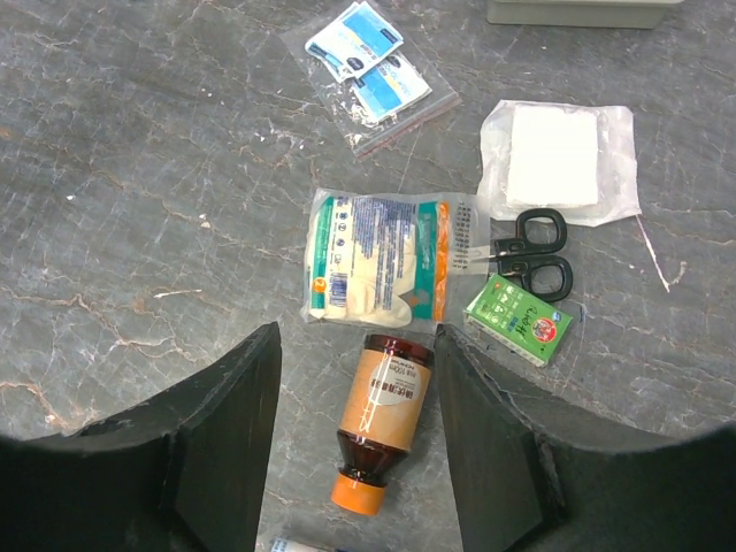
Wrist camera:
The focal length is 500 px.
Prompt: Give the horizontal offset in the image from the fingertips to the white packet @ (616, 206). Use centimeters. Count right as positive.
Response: +17.9

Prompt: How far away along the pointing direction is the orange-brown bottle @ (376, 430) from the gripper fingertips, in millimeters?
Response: 27

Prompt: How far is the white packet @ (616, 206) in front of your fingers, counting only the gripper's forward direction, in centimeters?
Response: 17.5

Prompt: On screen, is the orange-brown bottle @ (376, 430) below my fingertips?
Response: yes

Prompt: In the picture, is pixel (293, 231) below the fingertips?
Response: no

